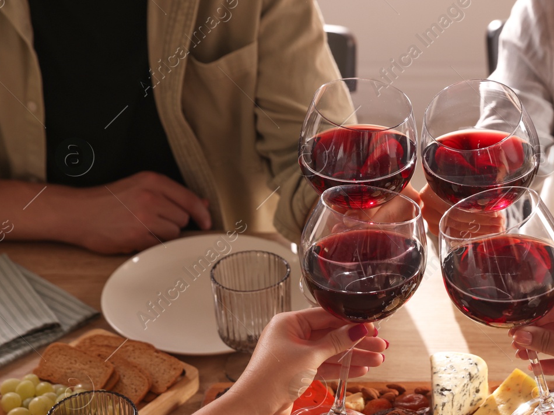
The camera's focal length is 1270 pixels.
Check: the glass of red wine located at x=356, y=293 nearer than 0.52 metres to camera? No.
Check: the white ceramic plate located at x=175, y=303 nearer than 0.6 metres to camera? No.
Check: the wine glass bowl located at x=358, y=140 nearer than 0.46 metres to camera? No.
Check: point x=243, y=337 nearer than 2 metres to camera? Yes.
